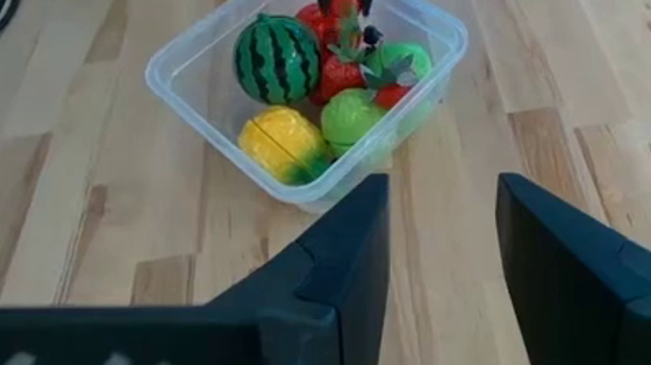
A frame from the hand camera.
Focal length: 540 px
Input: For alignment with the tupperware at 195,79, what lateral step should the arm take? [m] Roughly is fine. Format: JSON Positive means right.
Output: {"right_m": -0.17}
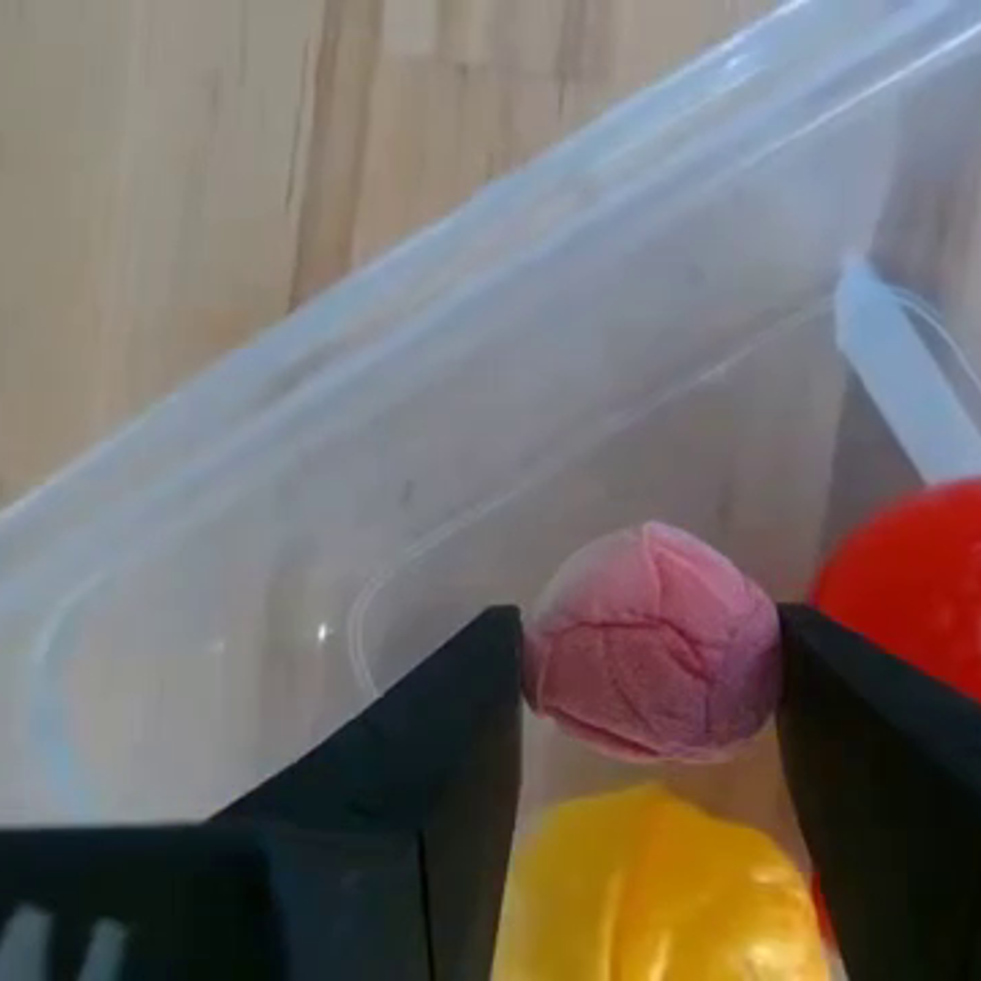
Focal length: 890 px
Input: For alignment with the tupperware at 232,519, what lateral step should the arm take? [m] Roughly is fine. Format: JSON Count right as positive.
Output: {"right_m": -0.07}
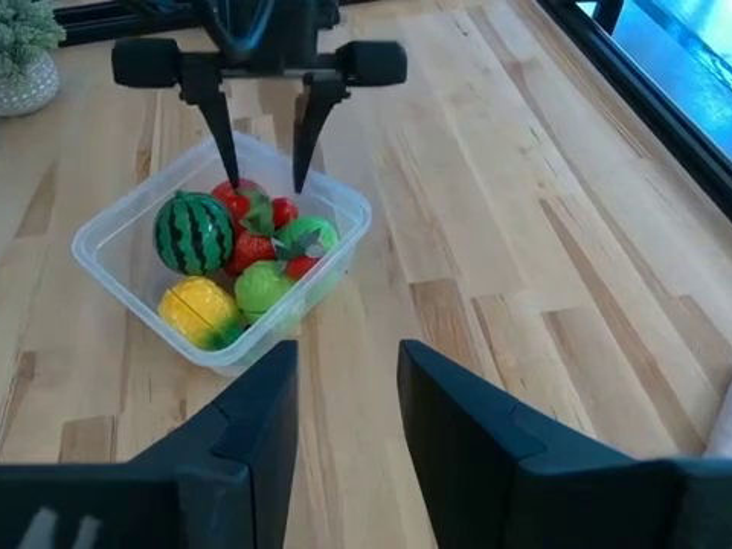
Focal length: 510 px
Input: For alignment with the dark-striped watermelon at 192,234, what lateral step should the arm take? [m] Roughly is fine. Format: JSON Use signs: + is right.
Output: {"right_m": -0.10}
